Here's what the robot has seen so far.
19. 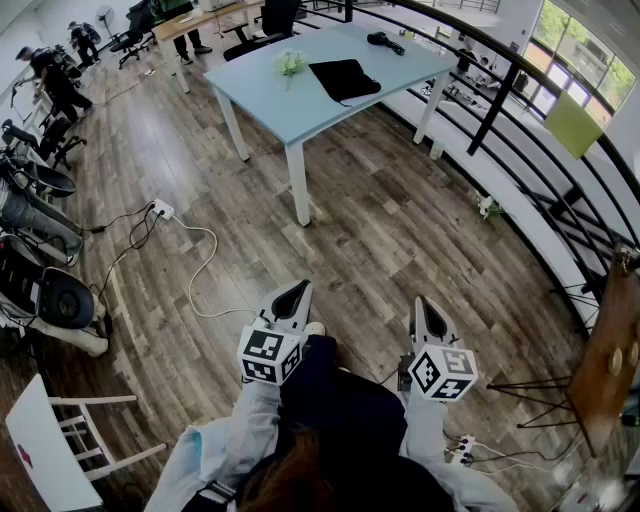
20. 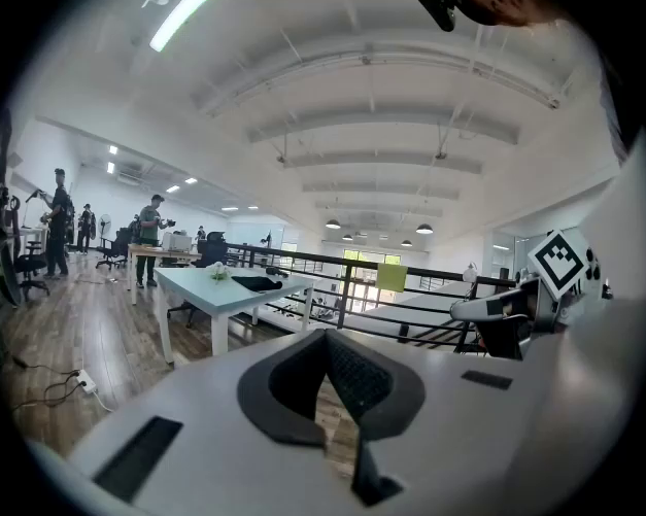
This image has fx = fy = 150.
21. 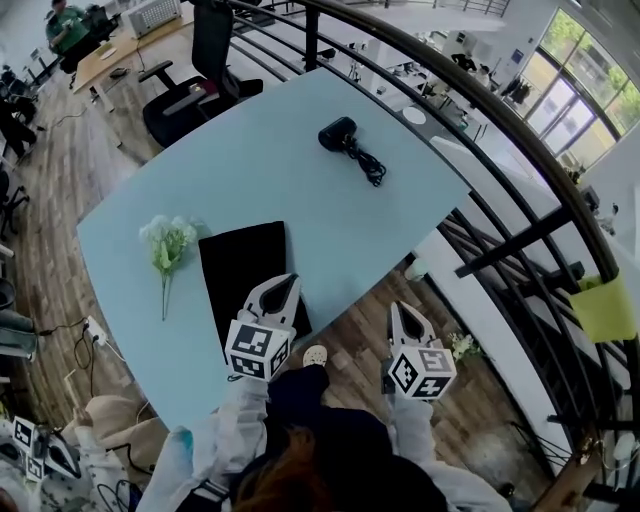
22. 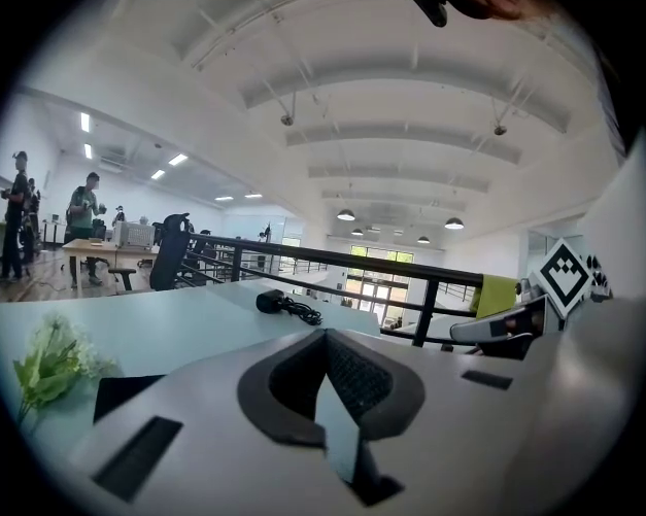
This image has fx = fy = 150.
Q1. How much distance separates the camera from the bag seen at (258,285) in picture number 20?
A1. Close to 0.9 metres.

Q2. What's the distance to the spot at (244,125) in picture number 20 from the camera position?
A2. Close to 2.6 metres.

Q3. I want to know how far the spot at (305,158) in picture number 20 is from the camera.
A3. It's 4.0 metres away.

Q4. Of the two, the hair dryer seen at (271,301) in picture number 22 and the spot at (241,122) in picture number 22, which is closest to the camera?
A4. The hair dryer seen at (271,301) in picture number 22.

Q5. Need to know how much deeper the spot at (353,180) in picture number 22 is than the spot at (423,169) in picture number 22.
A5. Just about 1.1 metres.

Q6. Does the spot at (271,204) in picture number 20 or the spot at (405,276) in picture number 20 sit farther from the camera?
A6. The spot at (271,204) in picture number 20, I'd say.

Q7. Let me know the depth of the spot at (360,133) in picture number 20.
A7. I'd estimate 2.8 metres.

